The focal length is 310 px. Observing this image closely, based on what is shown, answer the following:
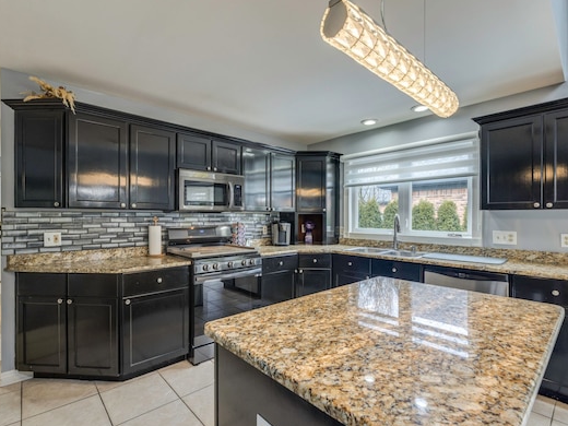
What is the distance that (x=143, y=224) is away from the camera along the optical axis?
3.01m

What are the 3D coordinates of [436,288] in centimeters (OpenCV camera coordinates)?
(83, 42, 173)

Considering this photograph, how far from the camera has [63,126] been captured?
229 centimetres

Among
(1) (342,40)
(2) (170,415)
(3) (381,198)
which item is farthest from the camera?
(3) (381,198)

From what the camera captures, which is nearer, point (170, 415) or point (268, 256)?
point (170, 415)

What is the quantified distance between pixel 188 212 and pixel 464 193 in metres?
2.93

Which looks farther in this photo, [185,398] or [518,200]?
[518,200]

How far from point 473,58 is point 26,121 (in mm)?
3331

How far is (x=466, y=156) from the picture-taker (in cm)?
322

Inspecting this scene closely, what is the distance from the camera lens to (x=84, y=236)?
2627mm

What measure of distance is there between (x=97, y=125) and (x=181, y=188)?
885 mm

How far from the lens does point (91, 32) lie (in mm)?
1809

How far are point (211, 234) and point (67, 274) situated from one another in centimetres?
155

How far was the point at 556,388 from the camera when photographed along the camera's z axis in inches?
88.3

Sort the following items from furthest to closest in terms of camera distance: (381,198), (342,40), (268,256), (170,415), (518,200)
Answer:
(381,198), (268,256), (518,200), (170,415), (342,40)

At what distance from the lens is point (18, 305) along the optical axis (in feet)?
7.12

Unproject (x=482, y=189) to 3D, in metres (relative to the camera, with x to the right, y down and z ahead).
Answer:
(1.74, -0.20, 2.84)

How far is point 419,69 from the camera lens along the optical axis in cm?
136

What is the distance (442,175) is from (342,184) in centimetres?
126

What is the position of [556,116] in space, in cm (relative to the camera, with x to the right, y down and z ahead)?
(203, -72, 245)

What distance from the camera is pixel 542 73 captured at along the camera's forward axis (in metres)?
2.52

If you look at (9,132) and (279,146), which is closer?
(9,132)

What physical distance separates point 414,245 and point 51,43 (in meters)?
3.68
